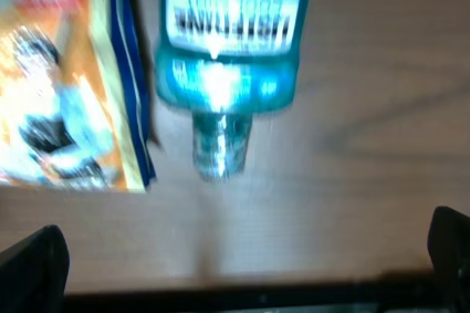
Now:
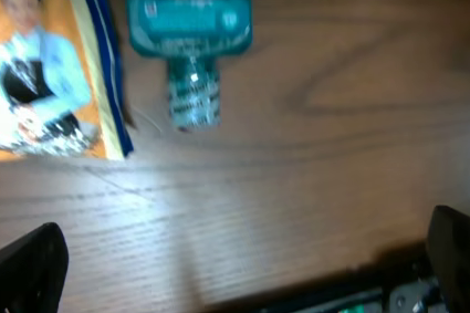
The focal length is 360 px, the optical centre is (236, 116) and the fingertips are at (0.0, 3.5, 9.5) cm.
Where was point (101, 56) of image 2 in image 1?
[126, 103]
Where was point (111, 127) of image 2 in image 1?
[133, 165]
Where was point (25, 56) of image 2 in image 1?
[46, 114]
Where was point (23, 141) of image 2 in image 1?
[48, 178]
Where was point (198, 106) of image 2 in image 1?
[221, 161]
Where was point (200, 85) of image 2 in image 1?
[226, 143]
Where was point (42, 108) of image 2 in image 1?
[64, 156]
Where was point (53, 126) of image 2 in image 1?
[75, 170]
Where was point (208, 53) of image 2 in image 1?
[240, 113]
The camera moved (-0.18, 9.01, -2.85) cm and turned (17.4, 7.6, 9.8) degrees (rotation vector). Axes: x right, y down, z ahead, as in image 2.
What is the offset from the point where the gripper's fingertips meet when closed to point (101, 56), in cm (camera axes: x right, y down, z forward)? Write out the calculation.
Match in image 1: (126, 103)
Lens distortion: small
Without the rotation = (126, 103) rotated by (-17.4, -7.6, -9.8) degrees = (74, 242)
Shift in y = 242 - 56 = 186 px
Pixels from centre = 242 - 116 = 126 px
Depth = (focal length * move down - pixels from centre * move ahead) / shift = (360 * 9.01 - 126 * (-2.85)) / 186 = (3243.6 - (-359.1)) / 186 = 3602.7 / 186 = 19.4 cm
Right of the camera = (x - centre x) * depth / focal length = (101 - 236) * 19.4 / 360 = -7.3 cm
Down from the camera = (y - centre y) * depth / focal length = (56 - 116) * 19.4 / 360 = -3.2 cm
From the fingertips = (right, down, depth) - fingertips = (-7.3, -3.2, 19.4) - (0.0, 3.5, 9.5) = (-7.3, -6.7, 9.9) cm
Would closing now pinch that exact spot? no
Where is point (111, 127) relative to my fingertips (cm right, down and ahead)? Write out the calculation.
Match in image 1: (133, 165)
Lens distortion: small
Without the rotation = (133, 165) rotated by (-17.4, -7.6, -9.8) degrees = (87, 316)
Shift in y = 316 - 127 = 189 px
Pixels from centre = 316 - 116 = 200 px
Depth = (focal length * move down - pixels from centre * move ahead) / shift = (360 * 9.01 - 200 * (-2.85)) / 189 = (3243.6 - (-570)) / 189 = 3813.6 / 189 = 20.2 cm
Right of the camera = (x - centre x) * depth / focal length = (111 - 236) * 20.2 / 360 = -7.0 cm
Down from the camera = (y - centre y) * depth / focal length = (127 - 116) * 20.2 / 360 = 0.6 cm
From the fingertips = (right, down, depth) - fingertips = (-7.0, 0.6, 20.2) - (0.0, 3.5, 9.5) = (-7.0, -2.9, 10.7) cm
Would closing now pinch that exact spot? no
